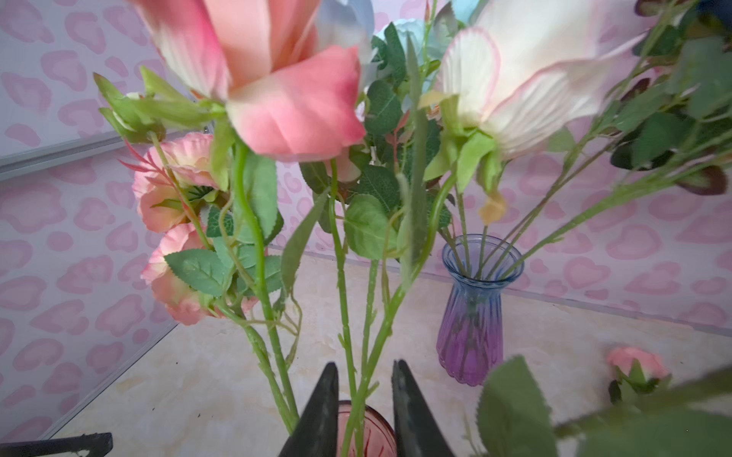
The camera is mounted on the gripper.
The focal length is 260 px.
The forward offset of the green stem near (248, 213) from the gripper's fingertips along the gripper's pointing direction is 4.4cm.
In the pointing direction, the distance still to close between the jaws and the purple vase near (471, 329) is 21.4cm.
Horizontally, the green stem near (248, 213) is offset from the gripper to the left.
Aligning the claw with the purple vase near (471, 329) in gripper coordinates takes 16.3cm right and 20.7cm down.
